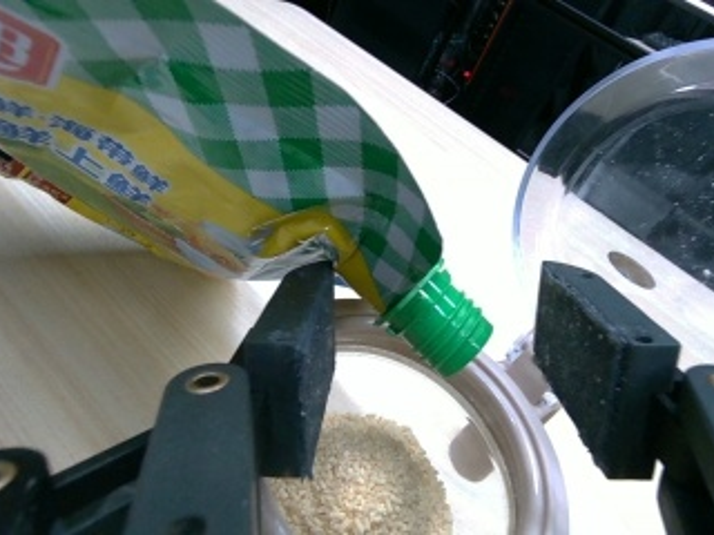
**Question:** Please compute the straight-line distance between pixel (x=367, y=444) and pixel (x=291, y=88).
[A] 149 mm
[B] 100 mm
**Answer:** [B]

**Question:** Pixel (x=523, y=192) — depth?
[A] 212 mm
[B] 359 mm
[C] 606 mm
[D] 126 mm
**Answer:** [D]

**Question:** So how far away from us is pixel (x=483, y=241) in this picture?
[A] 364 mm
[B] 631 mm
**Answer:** [A]

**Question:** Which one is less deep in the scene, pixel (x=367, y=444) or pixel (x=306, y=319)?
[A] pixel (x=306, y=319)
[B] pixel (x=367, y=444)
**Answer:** [A]

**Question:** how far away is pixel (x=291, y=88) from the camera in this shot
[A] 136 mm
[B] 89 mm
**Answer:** [B]

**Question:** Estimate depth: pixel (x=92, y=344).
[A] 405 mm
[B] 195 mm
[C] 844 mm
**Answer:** [B]

